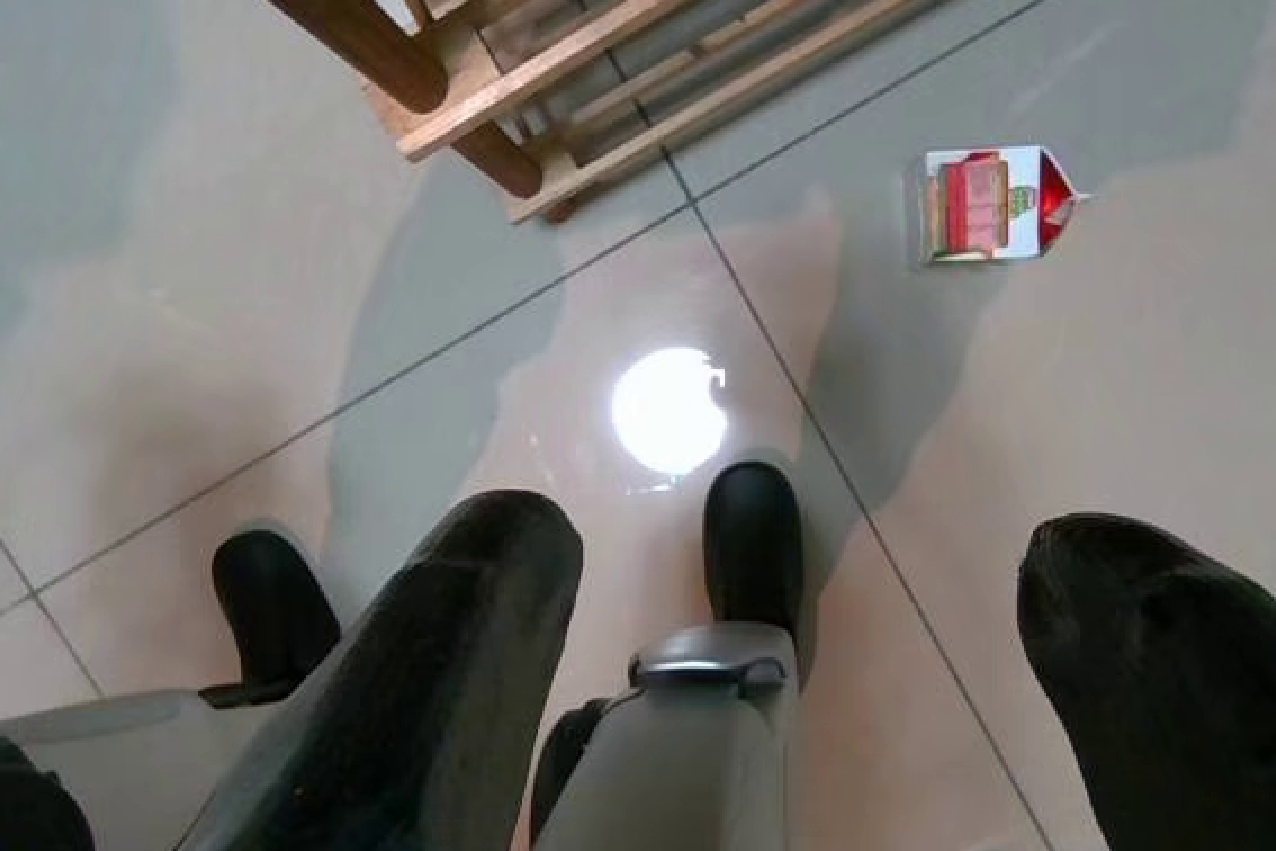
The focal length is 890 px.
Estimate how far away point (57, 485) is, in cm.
69.1
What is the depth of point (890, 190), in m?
0.633
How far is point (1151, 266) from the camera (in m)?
0.629
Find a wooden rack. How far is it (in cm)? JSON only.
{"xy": [498, 77], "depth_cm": 37.3}
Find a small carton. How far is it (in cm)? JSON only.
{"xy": [986, 201], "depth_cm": 56.5}
